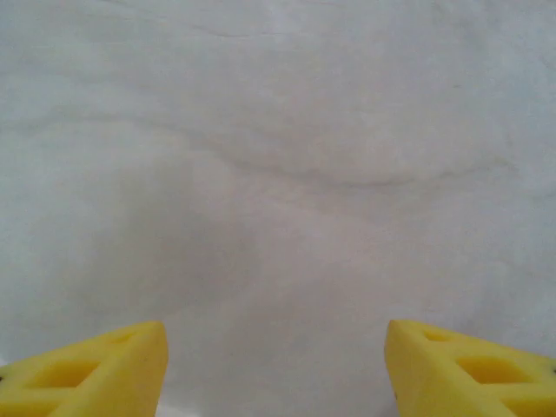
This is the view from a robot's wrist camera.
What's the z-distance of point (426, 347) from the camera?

about 0.073 metres

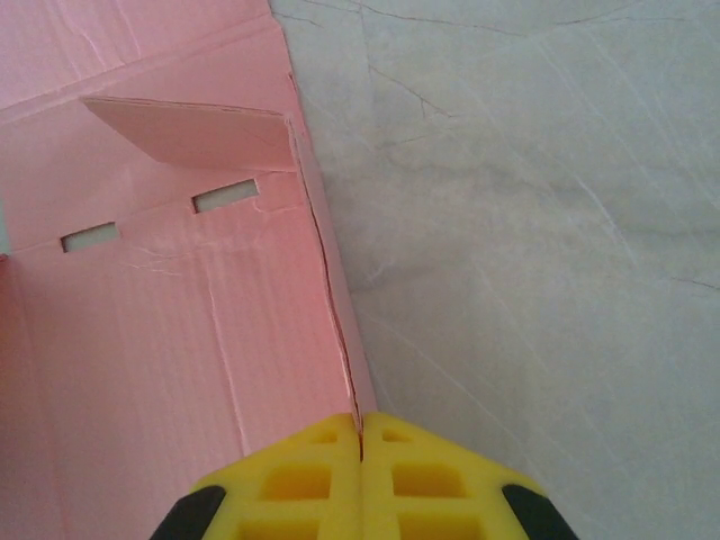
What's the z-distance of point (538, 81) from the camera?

about 0.116 metres

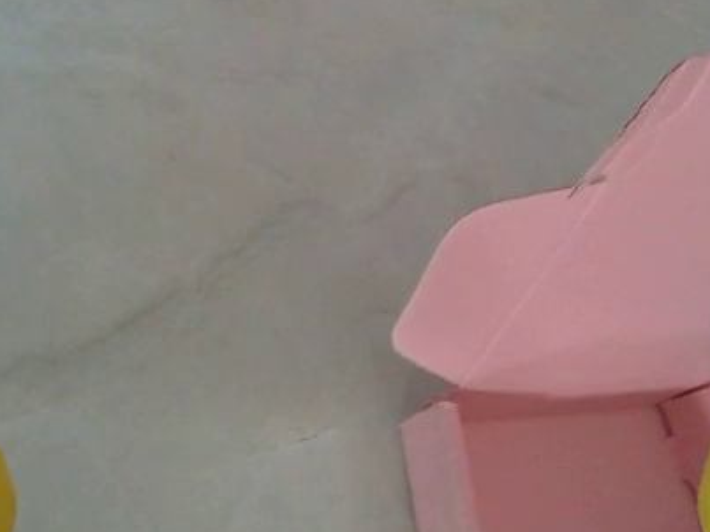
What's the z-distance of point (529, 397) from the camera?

about 0.285 metres

